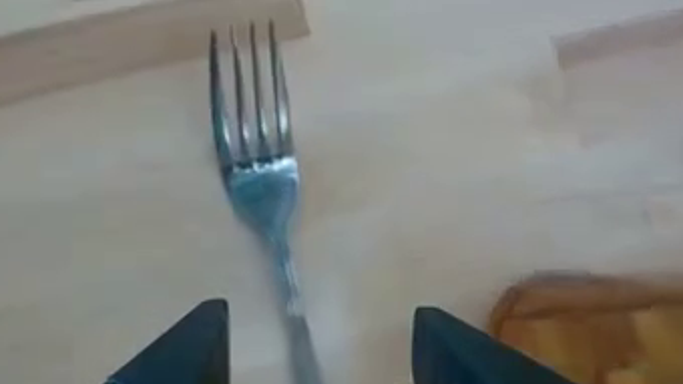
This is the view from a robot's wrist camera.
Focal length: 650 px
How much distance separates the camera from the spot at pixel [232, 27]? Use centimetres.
23.1 centimetres
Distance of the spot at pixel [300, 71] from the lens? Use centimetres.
23.8 centimetres
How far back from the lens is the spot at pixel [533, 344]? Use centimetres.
26.0 centimetres
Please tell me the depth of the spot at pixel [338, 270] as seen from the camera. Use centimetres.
24.0 centimetres
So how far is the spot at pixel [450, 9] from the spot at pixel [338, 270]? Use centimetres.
10.8 centimetres
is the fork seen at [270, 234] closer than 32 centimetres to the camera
yep
